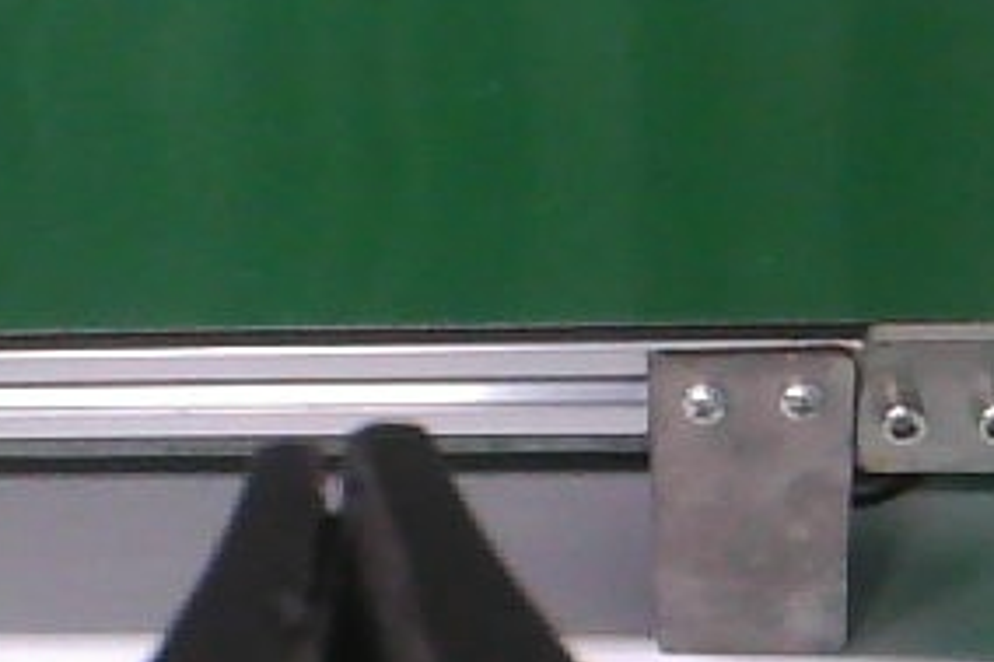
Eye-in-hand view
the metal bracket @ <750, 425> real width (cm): 3.3
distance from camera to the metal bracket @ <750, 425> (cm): 29.4
